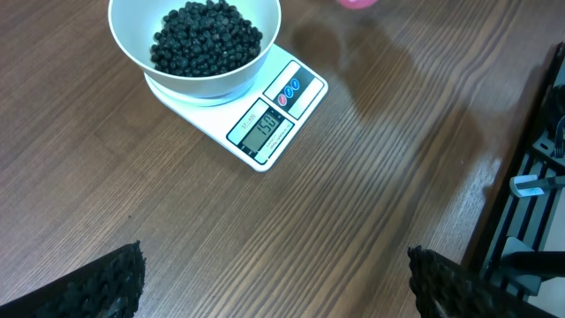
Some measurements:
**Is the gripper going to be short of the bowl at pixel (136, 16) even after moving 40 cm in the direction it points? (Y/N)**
N.

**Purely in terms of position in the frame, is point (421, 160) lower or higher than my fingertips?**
Higher.

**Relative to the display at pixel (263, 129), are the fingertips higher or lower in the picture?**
Lower.

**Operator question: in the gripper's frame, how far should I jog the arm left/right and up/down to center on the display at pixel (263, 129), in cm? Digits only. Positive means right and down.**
(-2.4, 4.5)

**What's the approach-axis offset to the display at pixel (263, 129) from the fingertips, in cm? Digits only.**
25.1

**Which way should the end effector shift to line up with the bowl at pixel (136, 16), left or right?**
left

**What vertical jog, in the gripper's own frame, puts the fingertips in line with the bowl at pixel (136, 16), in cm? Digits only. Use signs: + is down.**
-7.7

